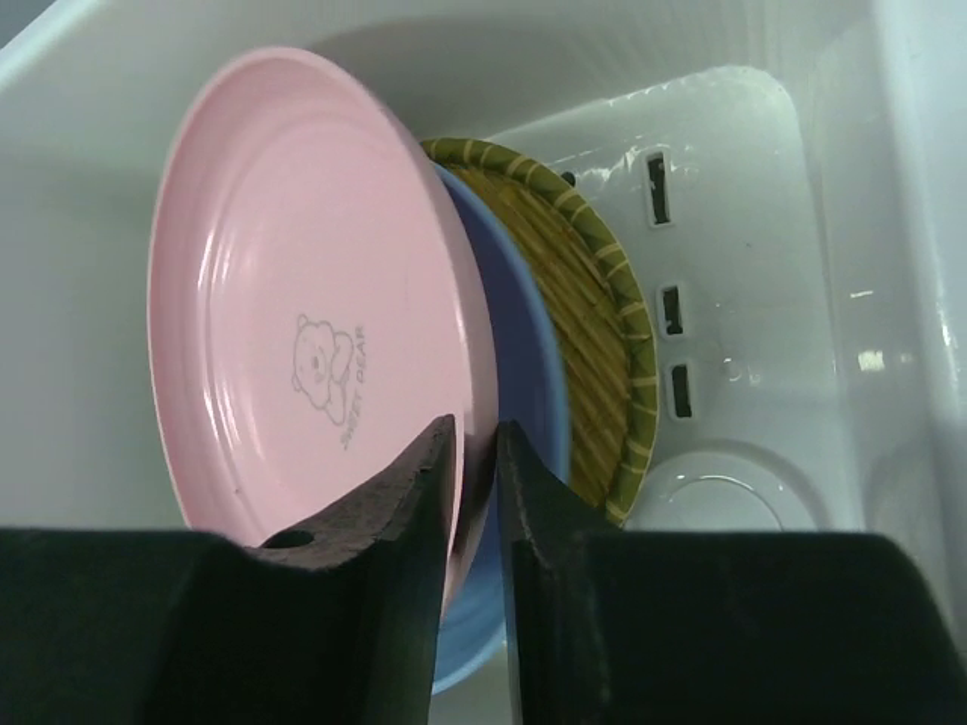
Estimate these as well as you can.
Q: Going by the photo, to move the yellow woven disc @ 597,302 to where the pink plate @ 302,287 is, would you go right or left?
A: left
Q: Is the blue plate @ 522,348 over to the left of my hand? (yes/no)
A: No.
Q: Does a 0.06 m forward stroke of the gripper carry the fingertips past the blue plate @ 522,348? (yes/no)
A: Yes.
